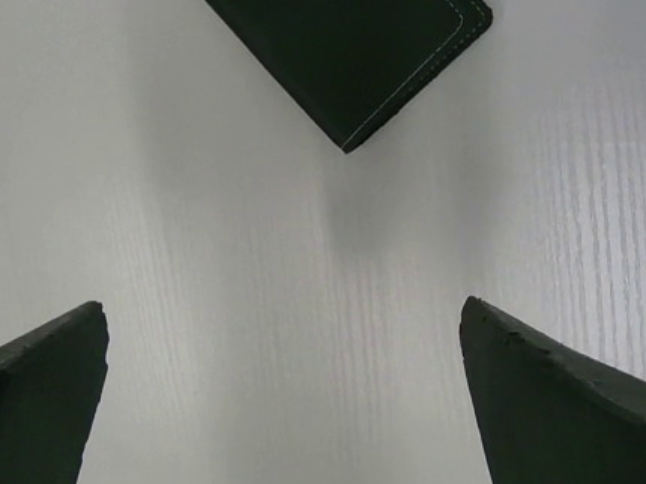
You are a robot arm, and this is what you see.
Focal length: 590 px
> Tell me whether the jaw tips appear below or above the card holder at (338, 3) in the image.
below
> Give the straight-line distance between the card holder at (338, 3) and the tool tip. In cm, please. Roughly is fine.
about 14 centimeters
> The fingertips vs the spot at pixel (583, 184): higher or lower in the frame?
lower
